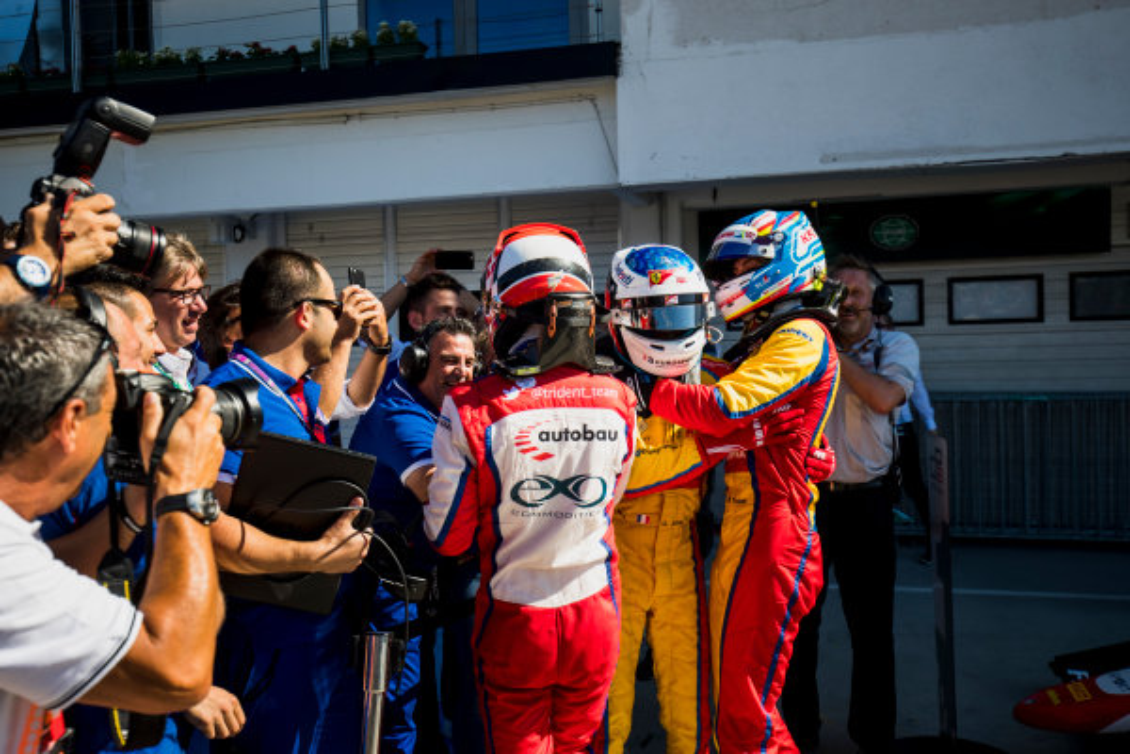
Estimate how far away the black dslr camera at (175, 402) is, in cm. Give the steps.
Opposite edges: (112, 425), (262, 425)
True span ≈ 28.6 cm
Span in pixels = 262 - 112 = 150 px
Focal length ≈ 940 px
Distance = focal length · true span / span in pixels = 940 · 28.6 / 150 = 179.2 cm
